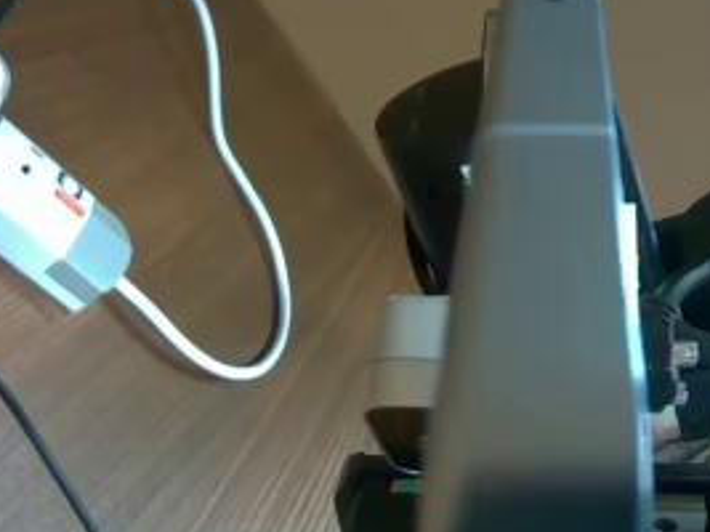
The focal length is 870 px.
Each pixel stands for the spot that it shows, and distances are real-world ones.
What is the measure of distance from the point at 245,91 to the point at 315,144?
85mm

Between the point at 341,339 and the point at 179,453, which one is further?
the point at 341,339

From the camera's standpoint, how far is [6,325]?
1.522 feet

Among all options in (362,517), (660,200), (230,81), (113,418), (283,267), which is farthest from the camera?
(660,200)

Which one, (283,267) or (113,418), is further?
(283,267)

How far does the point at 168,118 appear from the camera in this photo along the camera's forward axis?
66.3 centimetres

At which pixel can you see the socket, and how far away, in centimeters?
[43,230], 47.8 centimeters

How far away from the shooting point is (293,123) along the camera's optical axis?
0.817 m

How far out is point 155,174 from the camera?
0.617 m

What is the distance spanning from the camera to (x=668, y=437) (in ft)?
0.813

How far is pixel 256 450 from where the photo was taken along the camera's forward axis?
560 mm

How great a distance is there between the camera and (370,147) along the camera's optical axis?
0.913m

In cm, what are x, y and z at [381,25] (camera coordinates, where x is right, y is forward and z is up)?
(2.9, 85.6, 23.5)

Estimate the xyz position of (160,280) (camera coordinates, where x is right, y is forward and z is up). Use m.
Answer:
(-0.115, 0.568, -0.009)

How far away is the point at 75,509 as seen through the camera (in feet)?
1.444

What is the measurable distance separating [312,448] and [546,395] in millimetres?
559

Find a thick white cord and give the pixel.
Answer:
[219,139]

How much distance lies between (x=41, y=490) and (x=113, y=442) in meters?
0.051

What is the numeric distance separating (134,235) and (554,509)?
53.4cm
